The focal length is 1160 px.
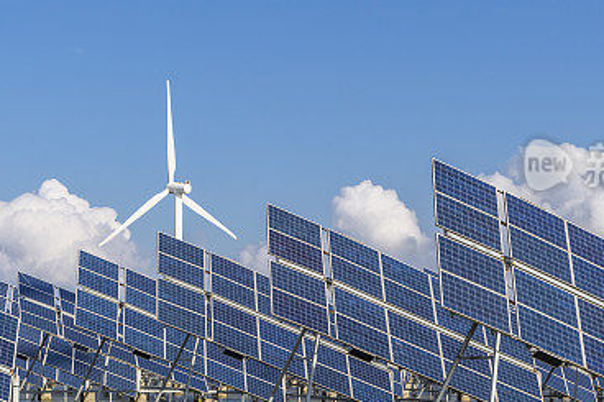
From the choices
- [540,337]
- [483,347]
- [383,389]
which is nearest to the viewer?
[540,337]

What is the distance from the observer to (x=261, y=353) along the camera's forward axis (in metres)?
72.7

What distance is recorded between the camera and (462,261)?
49477 millimetres

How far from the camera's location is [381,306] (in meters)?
67.3

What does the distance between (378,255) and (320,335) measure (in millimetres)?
9408

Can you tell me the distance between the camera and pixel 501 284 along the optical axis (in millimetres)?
49799

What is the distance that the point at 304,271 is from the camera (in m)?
65.9

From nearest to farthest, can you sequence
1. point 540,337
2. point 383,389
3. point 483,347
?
point 540,337 → point 483,347 → point 383,389

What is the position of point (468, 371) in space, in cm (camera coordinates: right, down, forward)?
(951, 978, 6773)

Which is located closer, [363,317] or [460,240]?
[460,240]

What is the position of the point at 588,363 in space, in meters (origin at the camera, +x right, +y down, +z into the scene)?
(11.71, 6.66, 48.72)

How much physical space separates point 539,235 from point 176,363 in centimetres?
3330

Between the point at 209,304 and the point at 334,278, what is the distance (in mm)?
14439

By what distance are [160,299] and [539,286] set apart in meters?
34.0

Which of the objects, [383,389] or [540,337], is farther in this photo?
[383,389]

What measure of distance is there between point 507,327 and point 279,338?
2901 centimetres

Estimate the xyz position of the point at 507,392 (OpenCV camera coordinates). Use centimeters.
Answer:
(1059, 990, 6109)

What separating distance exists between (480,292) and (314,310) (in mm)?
15431

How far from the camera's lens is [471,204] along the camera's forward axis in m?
51.5

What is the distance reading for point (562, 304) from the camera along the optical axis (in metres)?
50.9

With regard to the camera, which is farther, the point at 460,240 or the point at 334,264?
the point at 334,264

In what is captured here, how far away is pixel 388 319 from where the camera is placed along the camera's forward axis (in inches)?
2617

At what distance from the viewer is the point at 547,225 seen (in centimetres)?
5333
